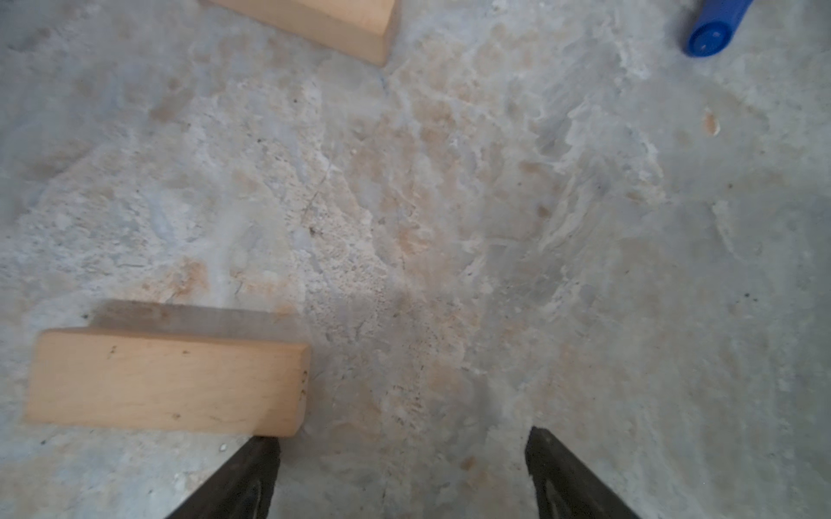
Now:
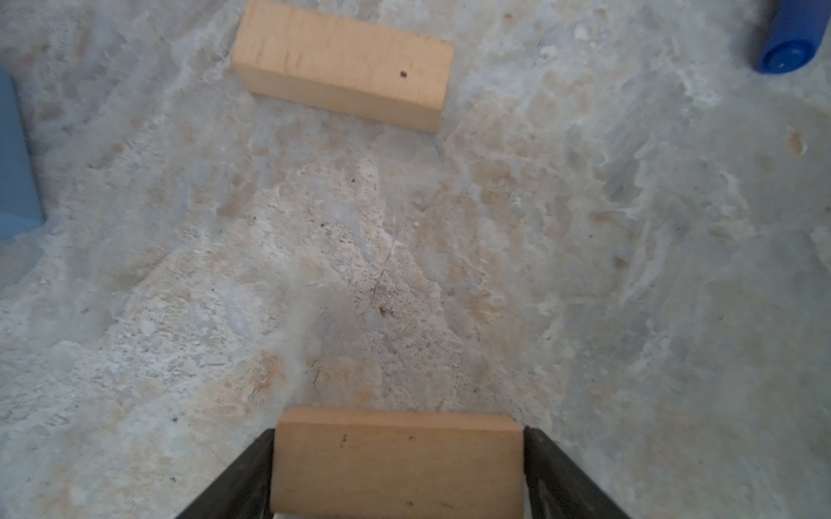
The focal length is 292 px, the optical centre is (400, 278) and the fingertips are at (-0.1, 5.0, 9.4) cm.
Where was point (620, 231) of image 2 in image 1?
[547, 183]
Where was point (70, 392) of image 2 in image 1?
out of view
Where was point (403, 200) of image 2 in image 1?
[343, 127]
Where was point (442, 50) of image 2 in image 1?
out of view
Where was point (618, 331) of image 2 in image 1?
[534, 274]
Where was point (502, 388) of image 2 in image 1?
[421, 316]
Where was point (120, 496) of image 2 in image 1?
[19, 388]
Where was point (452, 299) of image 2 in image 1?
[382, 228]
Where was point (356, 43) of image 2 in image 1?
out of view
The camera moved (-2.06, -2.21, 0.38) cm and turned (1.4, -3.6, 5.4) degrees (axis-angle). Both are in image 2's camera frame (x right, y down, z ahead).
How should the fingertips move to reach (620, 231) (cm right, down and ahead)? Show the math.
Same point in image 1: (547, 183)
Lens distortion: small
Without the rotation = (547, 183) rotated by (-1.4, 3.6, -5.4) degrees = (560, 173)
Disparity in x = 560 - 620 = -60 px
Pixels from centre = 560 - 400 = 160 px
Depth = (focal length × move right - pixels from centre × move ahead) / disparity = (292 × (-2.06) - 160 × 0.38) / (-60) = (-601.52 - 60.8) / (-60) = -662.32 / (-60) = 11.0 cm
Right of the camera = (x - centre x) × depth / focal length = (620 - 400) × 11.0 / 292 = 8.3 cm
Down from the camera = (y - centre y) × depth / focal length = (231 - 278) × 11.0 / 292 = -1.8 cm
Offset = (right, down, depth) - fingertips = (8.3, -1.8, 11.0) - (-0.1, 5.0, 9.4) = (8.4, -6.8, 1.6) cm
Between the fingers? no
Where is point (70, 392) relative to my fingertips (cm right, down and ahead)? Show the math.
Same point in image 1: out of view, so can't triangulate
Depth ≈ 10.2 cm
Right of the camera ≈ -11.6 cm
Down from the camera ≈ 3.7 cm
Offset = (right, down, depth) - fingertips = (-11.6, 3.7, 10.2) - (-0.1, 5.0, 9.4) = (-11.5, -1.3, 0.8) cm
Between the fingers? no
